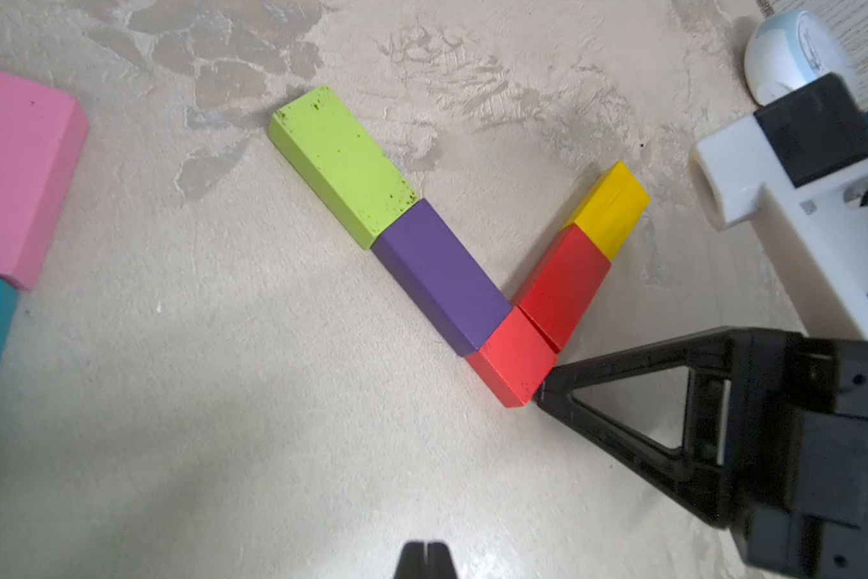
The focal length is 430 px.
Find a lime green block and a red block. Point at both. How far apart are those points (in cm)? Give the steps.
Lime green block: pixel (319, 137), depth ≈ 17.9 cm
Red block: pixel (555, 295), depth ≈ 20.8 cm
Difference across the image ≈ 12.2 cm
Depth difference = 20.8 − 17.9 = 2.9 cm
Straight-line distance = √(difference across the image² + depth difference²) = √(12.2² + 2.9²) = 12.5 cm
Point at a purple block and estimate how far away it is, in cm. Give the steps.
Pixel: (418, 247)
Edges: (396, 221), (490, 335)
Span in pixels = √((490 − 396)² + (335 − 221)²) = 148 px
Real span ≈ 6.1 cm
Distance from the camera = focal length × real span ÷ span in pixels = 430 × 6.1 ÷ 148 = 17.7 cm
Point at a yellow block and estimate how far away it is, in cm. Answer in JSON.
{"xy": [607, 215], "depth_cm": 24.3}
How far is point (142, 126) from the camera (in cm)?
16.4
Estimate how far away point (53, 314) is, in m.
0.138
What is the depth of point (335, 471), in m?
0.159
